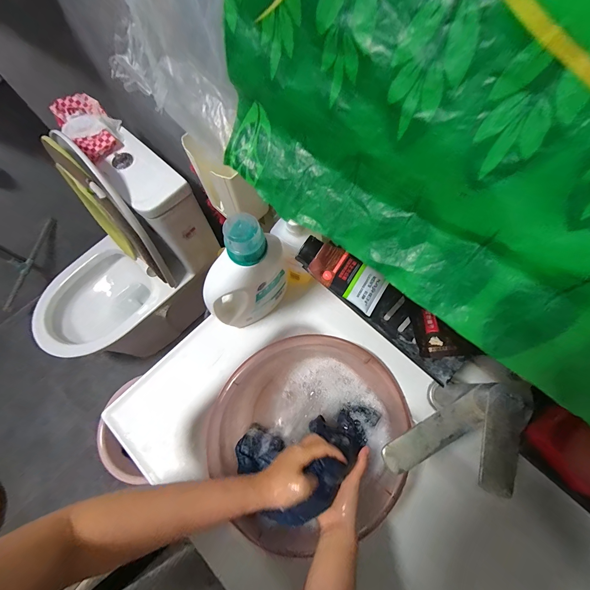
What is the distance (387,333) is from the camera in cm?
38.2

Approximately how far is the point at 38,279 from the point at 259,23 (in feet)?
5.424

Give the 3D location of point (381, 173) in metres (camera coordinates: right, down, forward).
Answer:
(0.037, -0.053, 0.122)

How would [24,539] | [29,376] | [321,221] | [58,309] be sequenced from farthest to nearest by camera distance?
1. [29,376]
2. [58,309]
3. [24,539]
4. [321,221]

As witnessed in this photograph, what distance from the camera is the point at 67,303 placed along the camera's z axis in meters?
1.046

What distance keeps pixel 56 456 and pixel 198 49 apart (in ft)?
5.198

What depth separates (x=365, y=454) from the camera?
454 millimetres

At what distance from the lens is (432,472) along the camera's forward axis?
0.596m

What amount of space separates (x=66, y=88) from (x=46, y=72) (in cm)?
13.6

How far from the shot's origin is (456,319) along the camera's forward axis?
133mm

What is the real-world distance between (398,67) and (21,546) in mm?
448

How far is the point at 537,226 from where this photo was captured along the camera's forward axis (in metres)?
0.096

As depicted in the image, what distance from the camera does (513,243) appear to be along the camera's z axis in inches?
4.10

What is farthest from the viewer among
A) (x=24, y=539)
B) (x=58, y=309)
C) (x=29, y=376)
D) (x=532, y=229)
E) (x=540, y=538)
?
(x=29, y=376)

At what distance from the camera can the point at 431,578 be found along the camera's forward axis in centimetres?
51.0

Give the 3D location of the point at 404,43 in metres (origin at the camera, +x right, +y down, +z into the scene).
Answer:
(0.034, -0.078, 0.087)

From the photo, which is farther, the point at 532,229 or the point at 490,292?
the point at 490,292

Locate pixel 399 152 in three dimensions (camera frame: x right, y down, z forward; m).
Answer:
(0.040, -0.054, 0.107)

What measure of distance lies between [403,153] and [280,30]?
0.223 ft

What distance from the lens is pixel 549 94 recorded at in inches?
3.01

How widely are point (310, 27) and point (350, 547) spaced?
20.57 inches

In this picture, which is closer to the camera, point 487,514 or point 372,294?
point 372,294

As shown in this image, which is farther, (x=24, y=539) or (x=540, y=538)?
(x=540, y=538)
